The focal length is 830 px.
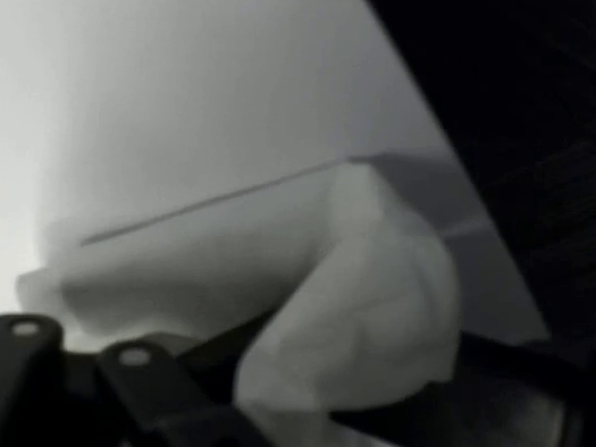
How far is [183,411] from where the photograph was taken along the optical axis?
0.106 m

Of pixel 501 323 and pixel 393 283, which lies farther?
pixel 501 323

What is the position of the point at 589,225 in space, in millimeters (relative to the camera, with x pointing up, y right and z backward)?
(-1, 309, -966)

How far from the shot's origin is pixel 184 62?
13.9 centimetres

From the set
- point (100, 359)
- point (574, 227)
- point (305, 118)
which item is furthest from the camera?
point (574, 227)

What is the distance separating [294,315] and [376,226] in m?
0.020

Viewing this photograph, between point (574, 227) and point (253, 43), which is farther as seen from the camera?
point (574, 227)

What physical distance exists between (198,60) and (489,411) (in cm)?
7.3

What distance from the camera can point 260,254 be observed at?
0.494 feet

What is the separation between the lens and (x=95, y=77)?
14.0 cm

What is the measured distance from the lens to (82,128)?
0.143 meters

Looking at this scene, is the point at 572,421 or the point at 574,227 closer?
the point at 572,421

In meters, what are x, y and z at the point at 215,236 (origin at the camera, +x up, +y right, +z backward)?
(-0.002, -0.015, -0.149)

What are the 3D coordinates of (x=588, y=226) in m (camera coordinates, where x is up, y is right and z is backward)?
(-0.003, 0.307, -0.966)

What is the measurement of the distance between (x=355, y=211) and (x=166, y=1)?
47 mm

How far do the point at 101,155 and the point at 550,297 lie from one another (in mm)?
919

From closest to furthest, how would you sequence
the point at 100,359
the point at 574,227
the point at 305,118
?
1. the point at 100,359
2. the point at 305,118
3. the point at 574,227

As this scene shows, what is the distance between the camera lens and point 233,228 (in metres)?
0.148

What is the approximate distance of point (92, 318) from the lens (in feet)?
0.510

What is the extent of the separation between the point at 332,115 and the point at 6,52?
0.186 feet

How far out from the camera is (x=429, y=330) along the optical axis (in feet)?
0.456

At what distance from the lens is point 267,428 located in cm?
12.4

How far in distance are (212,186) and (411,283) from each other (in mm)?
38
